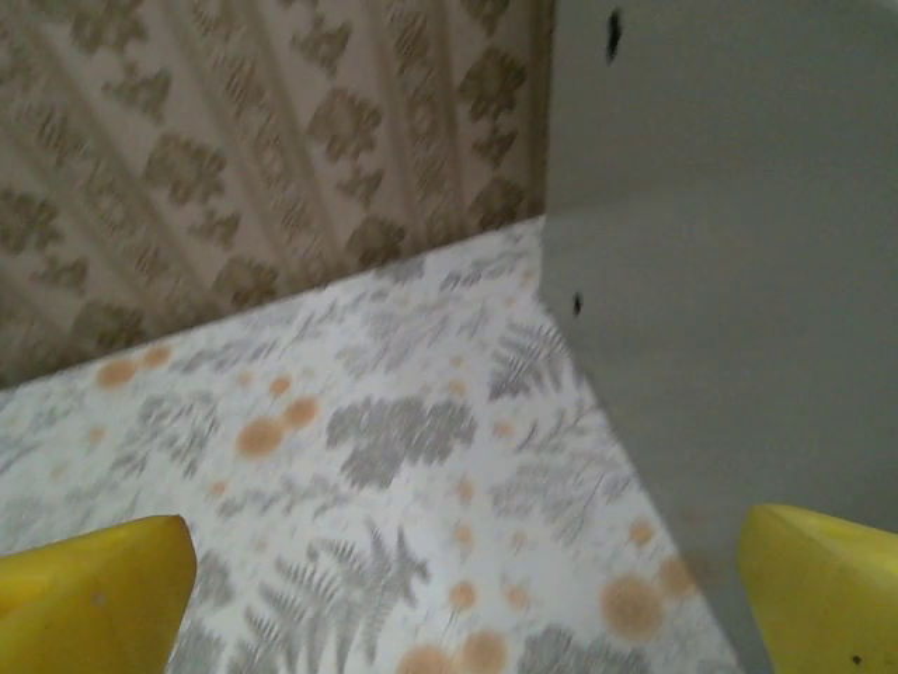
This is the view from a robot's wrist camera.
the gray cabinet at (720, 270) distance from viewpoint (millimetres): 254
